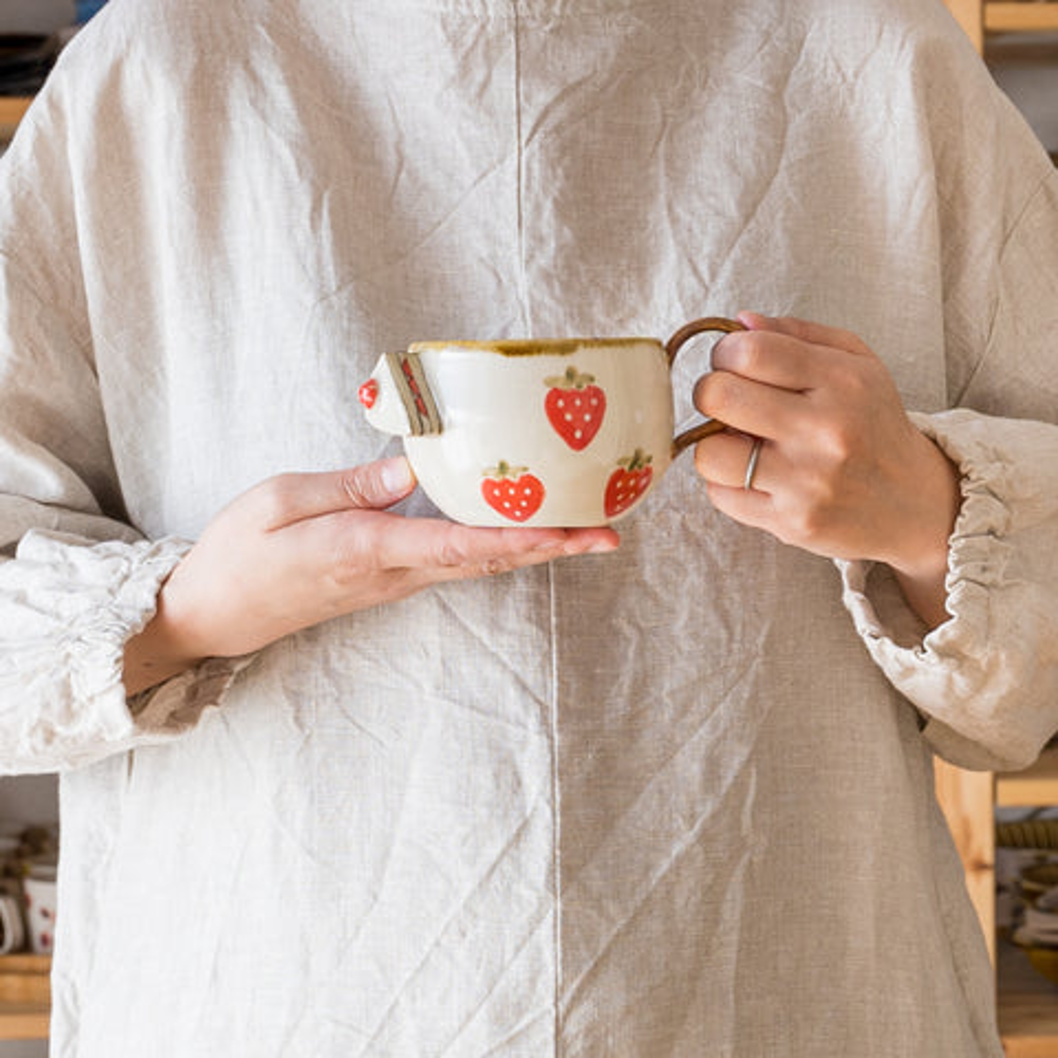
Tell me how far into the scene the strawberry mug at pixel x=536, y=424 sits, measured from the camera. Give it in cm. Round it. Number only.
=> 78
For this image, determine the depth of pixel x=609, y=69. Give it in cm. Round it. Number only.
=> 96
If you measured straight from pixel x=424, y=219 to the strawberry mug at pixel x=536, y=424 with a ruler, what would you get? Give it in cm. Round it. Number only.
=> 21
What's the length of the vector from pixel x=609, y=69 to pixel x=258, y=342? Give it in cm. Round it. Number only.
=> 21
